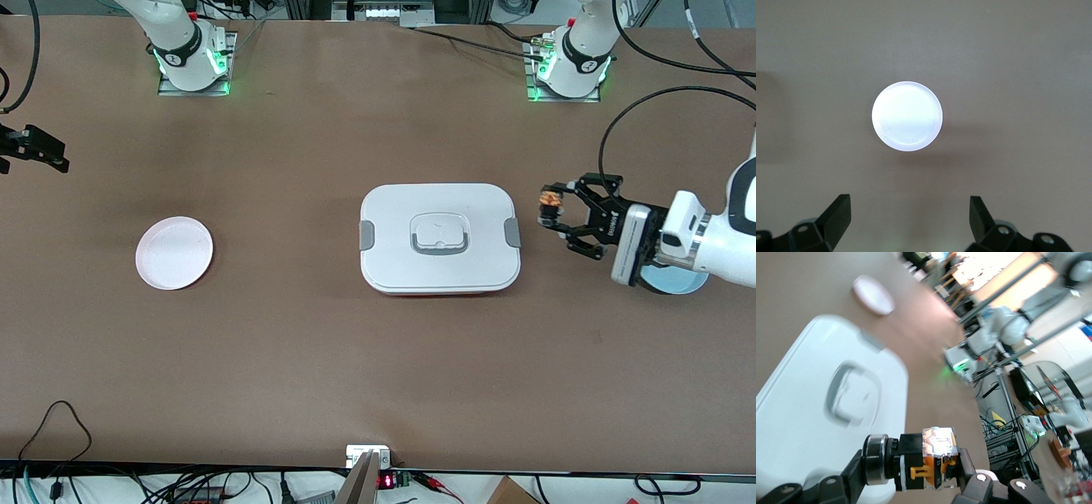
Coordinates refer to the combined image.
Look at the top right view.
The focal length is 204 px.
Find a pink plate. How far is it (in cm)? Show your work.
Position in the image: (907, 116)
Opposite edges: (871, 116), (942, 116)
Size in pixels = 942 - 871 = 71 px
Real size ≈ 18.7 cm
Depth = focal length · real size / size in pixels = 204 · 18.7 / 71 = 53.7 cm
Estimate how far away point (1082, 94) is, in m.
0.534
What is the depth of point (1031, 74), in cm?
52.6
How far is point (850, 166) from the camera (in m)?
0.578
